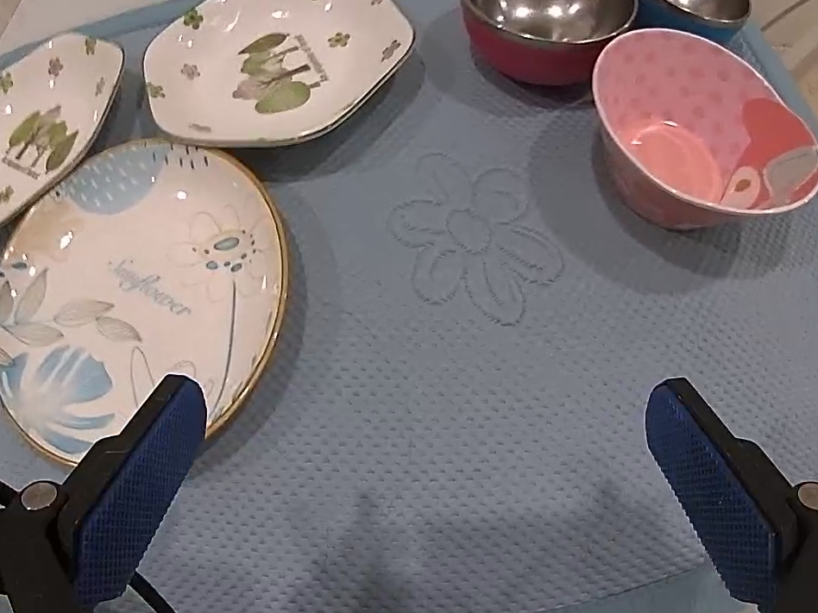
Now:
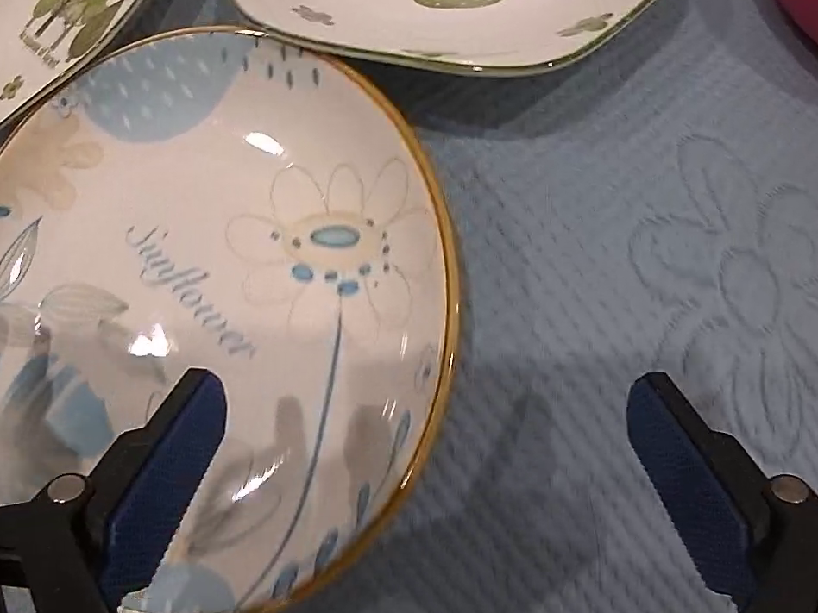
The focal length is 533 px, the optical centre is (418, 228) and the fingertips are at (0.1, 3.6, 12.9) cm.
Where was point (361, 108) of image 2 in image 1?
[232, 174]
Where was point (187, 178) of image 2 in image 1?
[140, 229]
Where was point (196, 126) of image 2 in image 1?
[142, 200]
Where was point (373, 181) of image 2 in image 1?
[242, 210]
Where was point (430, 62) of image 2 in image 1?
[266, 142]
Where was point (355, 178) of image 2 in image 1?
[234, 211]
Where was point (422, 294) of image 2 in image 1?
[271, 257]
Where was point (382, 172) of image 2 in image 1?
[246, 204]
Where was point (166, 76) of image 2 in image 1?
[120, 174]
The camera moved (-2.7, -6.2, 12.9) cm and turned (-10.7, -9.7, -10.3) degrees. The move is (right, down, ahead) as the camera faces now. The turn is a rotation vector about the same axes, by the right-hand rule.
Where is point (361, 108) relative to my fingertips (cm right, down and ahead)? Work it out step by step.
Match in image 1: (232, 174)
Lens distortion: too large to triangulate
Estimated depth ~ 15.5 cm
Right of the camera = (x - centre x) * depth / focal length = (361 - 418) * 15.5 / 533 = -1.7 cm
Down from the camera = (y - centre y) * depth / focal length = (108 - 228) * 15.5 / 533 = -3.5 cm
From the fingertips = (right, down, depth) - fingertips = (-1.7, -3.5, 15.5) - (0.1, 3.6, 12.9) = (-1.8, -7.1, 2.6) cm
Is that point where the fingertips would close? no
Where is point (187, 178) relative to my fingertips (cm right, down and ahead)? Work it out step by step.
Match in image 1: (140, 229)
Lens distortion: large, but it mostly cancels out here
Corrected for the turn = (140, 229) rotated by (10.7, 9.7, 10.3) degrees = (254, 92)
Shift in y = 92 - 178 = -86 px
Pixels from centre = 92 - 228 = -136 px
Depth = (focal length * move down - pixels from centre * move ahead) / shift = (533 * (-6.2) - (-136) * 12.9) / (-86) = (-3304.6 - (-1754.4)) / (-86) = -1550.2 / (-86) = 18.0 cm
Right of the camera ~ -8.4 cm
Down from the camera ~ -1.8 cm
From the fingertips = (right, down, depth) - fingertips = (-8.4, -1.8, 18.0) - (0.1, 3.6, 12.9) = (-8.5, -5.4, 5.1) cm
Is that point where the fingertips would close? no
